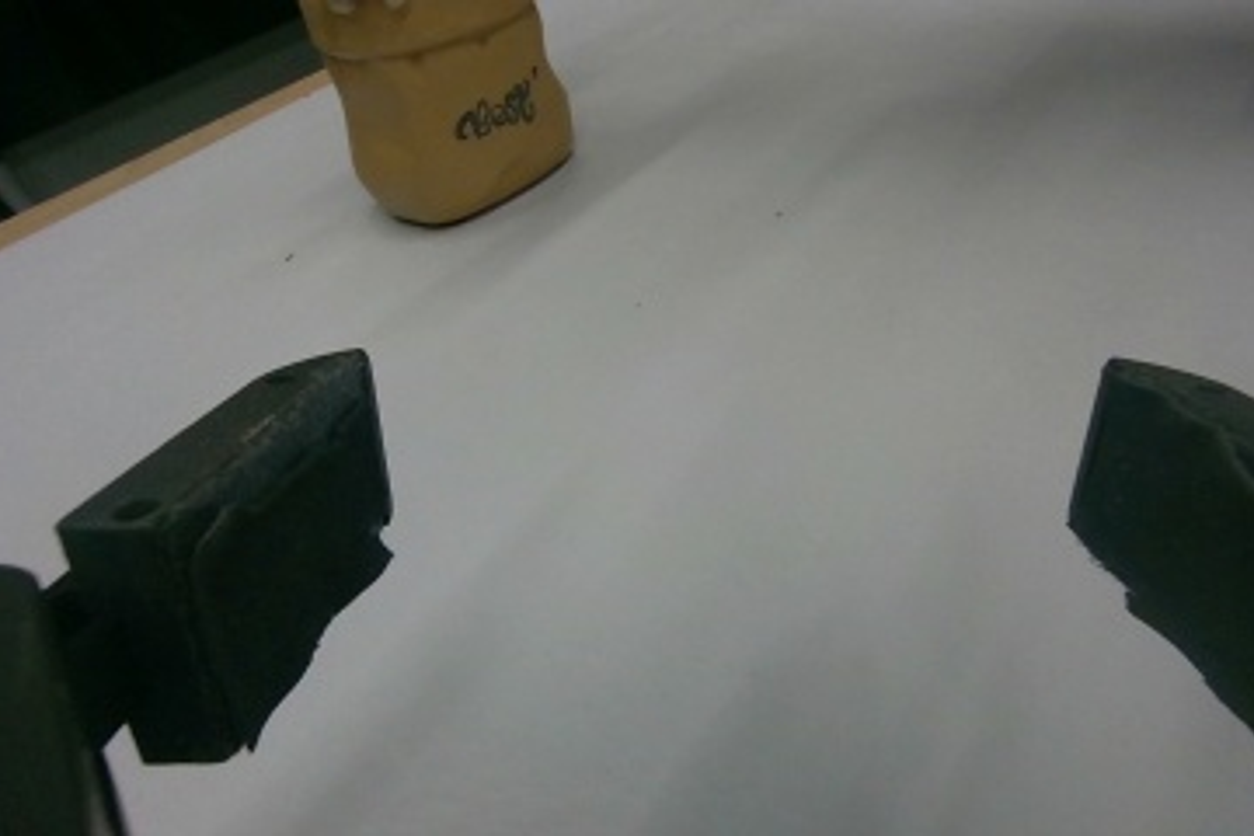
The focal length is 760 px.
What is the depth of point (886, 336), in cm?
19.9
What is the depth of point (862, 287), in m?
0.21
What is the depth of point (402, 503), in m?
0.18
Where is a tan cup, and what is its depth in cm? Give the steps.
Location: (451, 95)
Opposite edges: (350, 121), (545, 55)
Span in pixels = √((545 - 350)² + (121 - 55)²) = 206 px
True span ≈ 7.1 cm
Distance from the camera = focal length · true span / span in pixels = 760 · 7.1 / 206 = 26.2 cm
